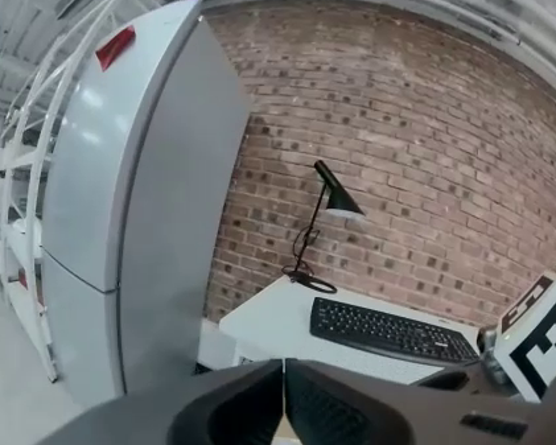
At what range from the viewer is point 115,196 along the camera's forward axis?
1.278 ft

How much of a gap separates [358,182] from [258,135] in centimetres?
52.4

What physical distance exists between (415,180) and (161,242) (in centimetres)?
101.9

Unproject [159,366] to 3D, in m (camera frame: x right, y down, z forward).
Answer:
(-0.487, 0.551, 0.592)

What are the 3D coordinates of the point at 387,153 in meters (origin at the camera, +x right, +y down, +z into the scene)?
(0.481, -0.322, 0.828)

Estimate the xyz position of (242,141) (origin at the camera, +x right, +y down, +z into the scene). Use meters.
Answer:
(-0.176, -0.405, 0.986)

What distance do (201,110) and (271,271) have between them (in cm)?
69.5

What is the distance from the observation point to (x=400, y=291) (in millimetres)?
758

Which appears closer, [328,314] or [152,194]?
[328,314]

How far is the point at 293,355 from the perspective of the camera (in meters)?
0.27

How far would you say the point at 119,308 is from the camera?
0.43m

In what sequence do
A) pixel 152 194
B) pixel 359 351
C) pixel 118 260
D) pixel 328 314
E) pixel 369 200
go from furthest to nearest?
pixel 369 200 > pixel 152 194 > pixel 118 260 > pixel 328 314 > pixel 359 351

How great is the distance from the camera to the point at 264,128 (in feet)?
3.17

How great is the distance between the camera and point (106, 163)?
1.300 ft

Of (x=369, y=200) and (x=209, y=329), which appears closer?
(x=369, y=200)

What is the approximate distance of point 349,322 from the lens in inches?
14.53

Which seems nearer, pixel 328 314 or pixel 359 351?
pixel 359 351

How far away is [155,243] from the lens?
0.54m

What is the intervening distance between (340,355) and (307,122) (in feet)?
3.12

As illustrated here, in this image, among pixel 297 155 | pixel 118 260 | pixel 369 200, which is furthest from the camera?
pixel 297 155

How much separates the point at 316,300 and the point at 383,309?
0.43 m

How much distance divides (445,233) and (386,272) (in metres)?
0.34

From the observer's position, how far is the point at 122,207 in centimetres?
41.5
